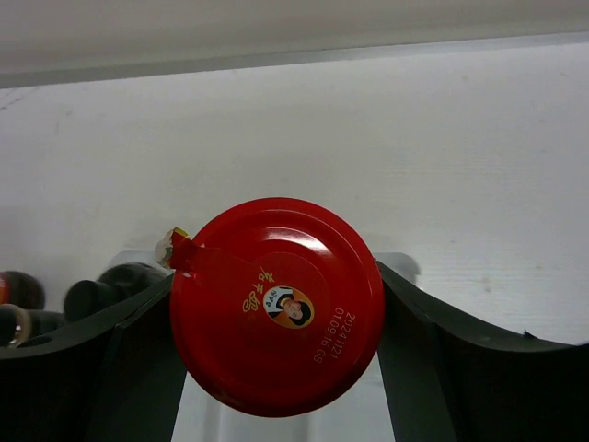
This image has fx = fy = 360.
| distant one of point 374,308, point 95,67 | Point 95,67 |
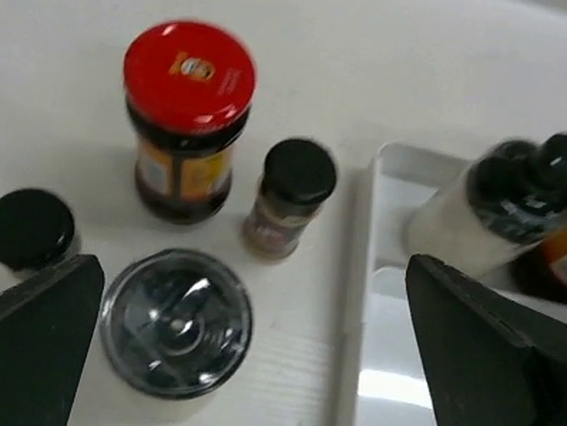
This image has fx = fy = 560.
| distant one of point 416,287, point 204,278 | Point 204,278 |
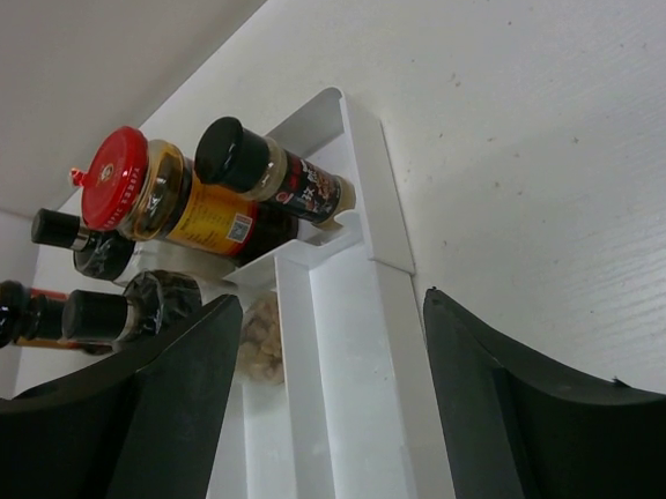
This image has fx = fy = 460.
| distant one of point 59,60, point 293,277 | Point 59,60 |
